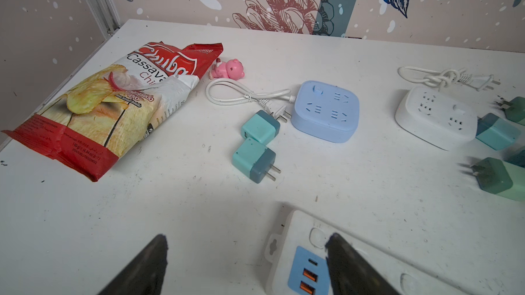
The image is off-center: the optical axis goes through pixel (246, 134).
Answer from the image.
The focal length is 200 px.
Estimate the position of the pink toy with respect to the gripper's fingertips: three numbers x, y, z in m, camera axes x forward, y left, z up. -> (0.271, 0.038, 0.158)
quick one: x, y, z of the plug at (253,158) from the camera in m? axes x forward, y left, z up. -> (0.248, -0.010, -0.032)
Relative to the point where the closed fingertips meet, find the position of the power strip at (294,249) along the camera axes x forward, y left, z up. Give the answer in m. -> (0.093, -0.047, -0.055)
